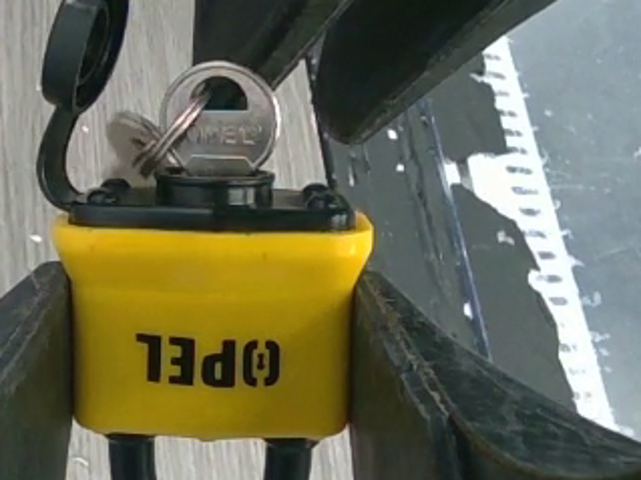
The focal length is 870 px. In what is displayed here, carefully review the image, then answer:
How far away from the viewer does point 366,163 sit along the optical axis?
394mm

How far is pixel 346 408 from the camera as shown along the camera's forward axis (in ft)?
0.45

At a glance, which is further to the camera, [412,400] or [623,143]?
[623,143]

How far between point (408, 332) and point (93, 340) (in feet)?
0.16

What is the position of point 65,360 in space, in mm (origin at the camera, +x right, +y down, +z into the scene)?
(-38, 18, 128)

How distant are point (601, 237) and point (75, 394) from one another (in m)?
0.37

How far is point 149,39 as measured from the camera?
0.35m

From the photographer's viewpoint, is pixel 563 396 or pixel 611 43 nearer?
pixel 563 396

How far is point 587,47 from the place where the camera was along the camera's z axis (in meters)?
0.51

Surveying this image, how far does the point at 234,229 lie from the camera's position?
5.06 inches

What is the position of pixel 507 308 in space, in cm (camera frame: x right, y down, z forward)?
(8.2, 3.0, 40.5)

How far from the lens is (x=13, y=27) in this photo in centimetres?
32.2

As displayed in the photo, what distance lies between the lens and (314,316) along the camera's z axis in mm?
131

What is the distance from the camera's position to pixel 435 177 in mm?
412

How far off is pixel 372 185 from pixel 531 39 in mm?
157

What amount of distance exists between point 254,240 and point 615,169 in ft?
1.28

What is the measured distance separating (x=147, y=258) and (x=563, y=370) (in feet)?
1.04

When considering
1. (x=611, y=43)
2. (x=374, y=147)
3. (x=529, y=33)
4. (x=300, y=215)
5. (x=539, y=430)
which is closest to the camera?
(x=539, y=430)

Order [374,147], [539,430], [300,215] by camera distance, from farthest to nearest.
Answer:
1. [374,147]
2. [300,215]
3. [539,430]

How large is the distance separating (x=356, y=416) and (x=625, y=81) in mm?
440

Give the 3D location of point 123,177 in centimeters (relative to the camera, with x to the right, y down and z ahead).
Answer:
(-3.2, -1.0, 13.8)

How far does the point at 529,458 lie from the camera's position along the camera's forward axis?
71mm

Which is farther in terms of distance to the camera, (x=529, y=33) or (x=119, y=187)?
(x=529, y=33)
